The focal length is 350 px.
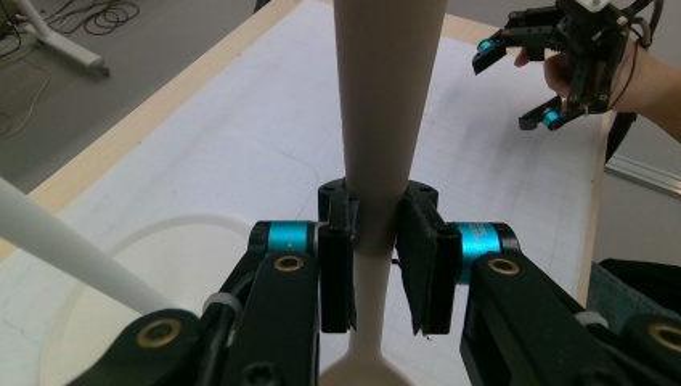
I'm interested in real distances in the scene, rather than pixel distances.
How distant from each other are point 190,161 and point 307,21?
326 millimetres

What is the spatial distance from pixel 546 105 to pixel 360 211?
0.324 m

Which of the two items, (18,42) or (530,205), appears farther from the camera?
(18,42)

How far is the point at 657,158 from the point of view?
1198mm

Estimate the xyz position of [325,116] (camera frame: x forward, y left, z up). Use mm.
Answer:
(456, 20, 100)

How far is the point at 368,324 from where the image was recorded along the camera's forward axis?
0.163 m

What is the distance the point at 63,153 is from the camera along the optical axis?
127.3 cm

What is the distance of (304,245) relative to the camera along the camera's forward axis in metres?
0.084

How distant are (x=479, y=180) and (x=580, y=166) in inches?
4.98

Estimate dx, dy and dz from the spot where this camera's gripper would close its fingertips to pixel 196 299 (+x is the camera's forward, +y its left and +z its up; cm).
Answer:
(19.6, 13.8, -8.8)

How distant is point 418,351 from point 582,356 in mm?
273

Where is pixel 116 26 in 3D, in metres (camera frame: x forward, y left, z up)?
(1.730, 1.123, 0.834)

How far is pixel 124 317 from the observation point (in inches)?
11.84

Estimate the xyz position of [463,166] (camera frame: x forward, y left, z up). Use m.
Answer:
(0.408, -0.144, 0.031)

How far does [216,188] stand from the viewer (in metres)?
0.390

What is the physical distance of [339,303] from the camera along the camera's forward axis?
0.263 ft

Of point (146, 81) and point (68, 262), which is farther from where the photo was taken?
point (146, 81)

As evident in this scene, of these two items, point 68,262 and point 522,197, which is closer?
point 68,262

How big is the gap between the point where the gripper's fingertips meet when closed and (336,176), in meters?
0.288

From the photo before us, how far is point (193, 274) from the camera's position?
32.3cm

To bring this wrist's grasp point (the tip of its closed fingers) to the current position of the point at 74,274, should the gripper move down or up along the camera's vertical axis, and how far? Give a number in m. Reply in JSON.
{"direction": "down", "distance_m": 0.036}

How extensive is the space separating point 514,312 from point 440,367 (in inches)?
10.54

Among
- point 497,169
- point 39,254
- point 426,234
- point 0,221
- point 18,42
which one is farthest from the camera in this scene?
point 18,42

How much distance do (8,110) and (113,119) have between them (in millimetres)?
442

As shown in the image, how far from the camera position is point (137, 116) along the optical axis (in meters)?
0.480

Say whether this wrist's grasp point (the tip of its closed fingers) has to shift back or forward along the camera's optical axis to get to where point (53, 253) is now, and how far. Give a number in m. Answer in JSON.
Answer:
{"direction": "forward", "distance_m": 0.055}

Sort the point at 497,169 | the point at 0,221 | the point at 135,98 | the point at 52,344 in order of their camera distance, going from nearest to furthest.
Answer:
the point at 0,221
the point at 52,344
the point at 497,169
the point at 135,98
